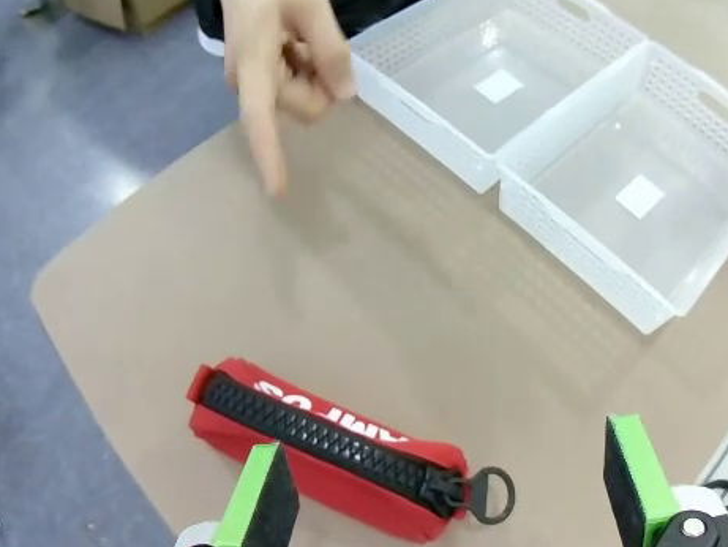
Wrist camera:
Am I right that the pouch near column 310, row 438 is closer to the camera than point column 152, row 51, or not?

Yes.

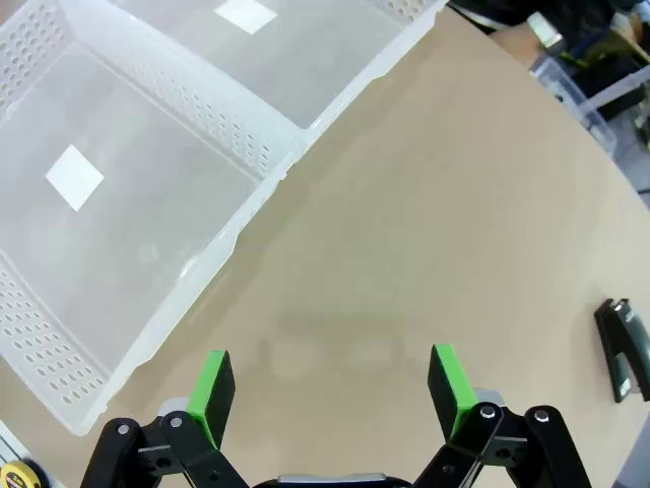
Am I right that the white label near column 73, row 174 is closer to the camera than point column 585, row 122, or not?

Yes.

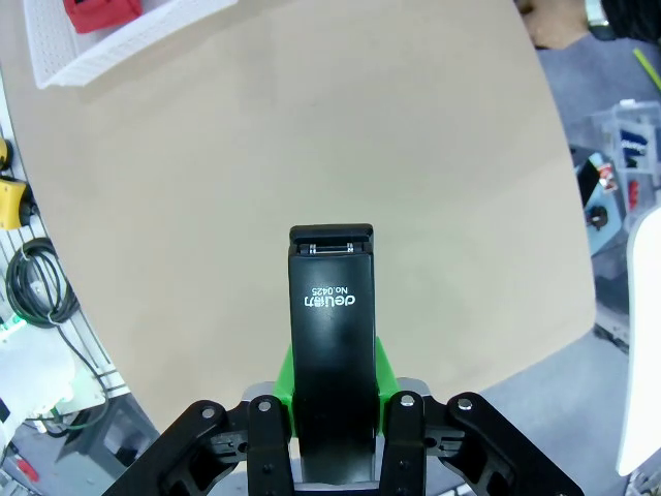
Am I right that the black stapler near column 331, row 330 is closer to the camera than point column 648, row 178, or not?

Yes.

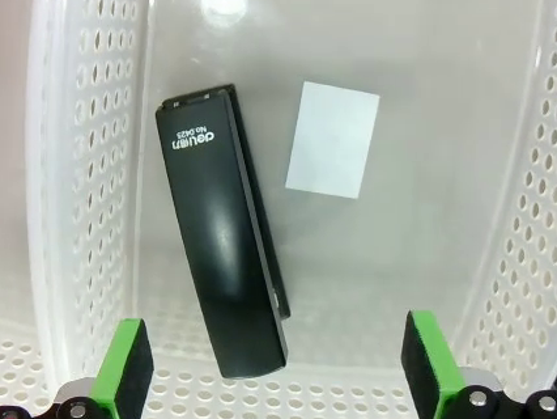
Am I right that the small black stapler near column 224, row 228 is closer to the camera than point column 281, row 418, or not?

Yes.

